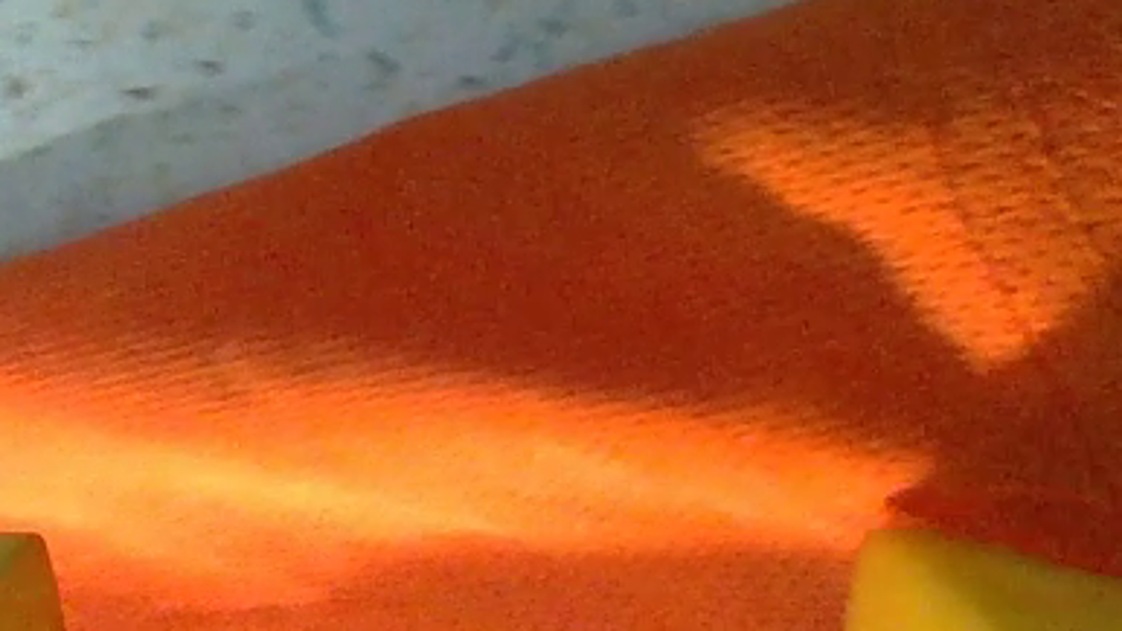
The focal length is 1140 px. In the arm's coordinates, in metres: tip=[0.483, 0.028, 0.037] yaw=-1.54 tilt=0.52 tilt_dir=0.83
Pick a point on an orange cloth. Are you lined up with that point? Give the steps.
Orange cloth: at (451, 460)
Going straight down, the gripper lands at: (515, 516)
Error right in the image ≈ -0.006 m
Error up in the image ≈ 0.005 m
Image right, in the arm's axes = (cos(yaw), sin(yaw)) = (cos(-1.54), sin(-1.54)) = (0.031, -1.000)
Image up, in the arm's axes = (-sin(yaw), cos(yaw)) = (1.000, 0.031)
Move = error right · image right + error up · image up = -0.006 · (0.031, -1.000) + 0.005 · (1.000, 0.031) = (0.005, 0.006) m
Goal = tip + move = (0.483, 0.028) + (0.005, 0.006) = (0.488, 0.034) m
Distance to move = √(0.005² + 0.006²) = 0.008 m
Lined up (within 0.02 m)? 0.008 < 0.02, so yes
